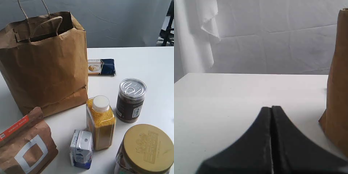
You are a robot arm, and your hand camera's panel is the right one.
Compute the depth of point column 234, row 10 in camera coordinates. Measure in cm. 83.7
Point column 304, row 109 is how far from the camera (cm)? 46.8
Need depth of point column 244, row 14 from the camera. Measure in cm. 84.5
